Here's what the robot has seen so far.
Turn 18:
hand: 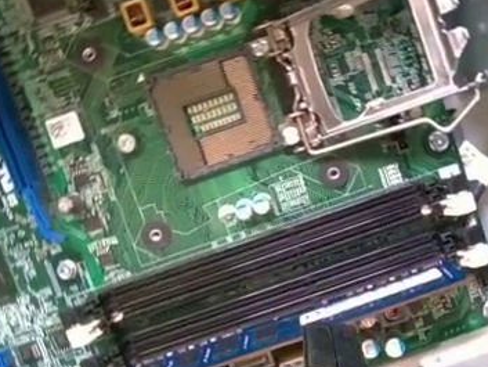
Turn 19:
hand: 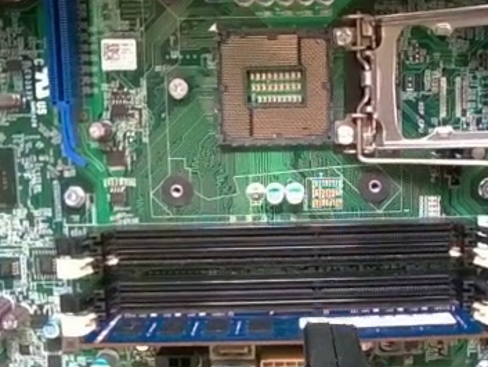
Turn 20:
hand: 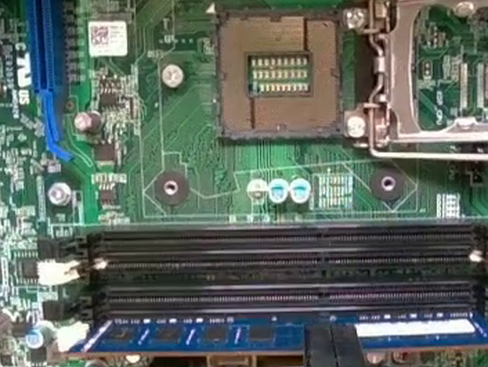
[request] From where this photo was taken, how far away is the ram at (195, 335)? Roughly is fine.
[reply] 18 cm
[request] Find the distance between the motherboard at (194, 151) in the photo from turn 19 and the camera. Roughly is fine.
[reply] 21 cm
